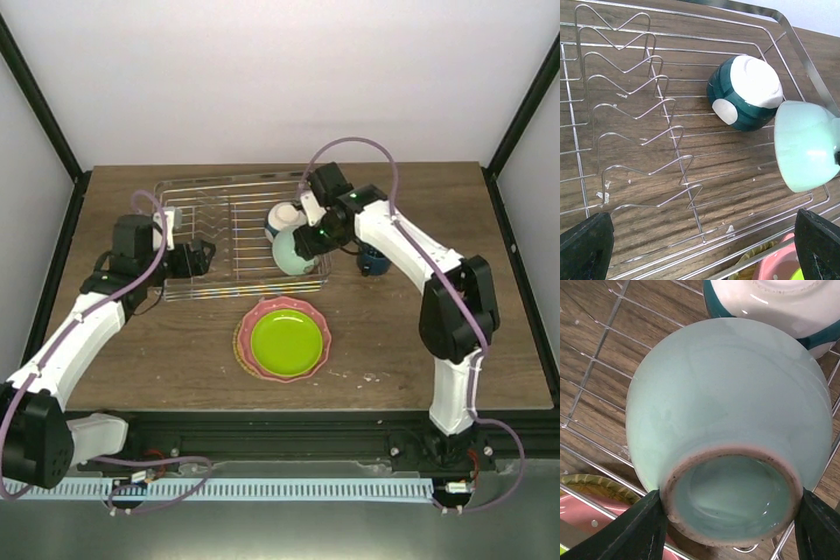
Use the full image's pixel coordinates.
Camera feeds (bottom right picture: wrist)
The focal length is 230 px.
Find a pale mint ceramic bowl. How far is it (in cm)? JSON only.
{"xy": [728, 409], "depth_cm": 8.3}
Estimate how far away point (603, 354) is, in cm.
23.5
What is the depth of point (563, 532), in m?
0.12
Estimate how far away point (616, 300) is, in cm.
23.2
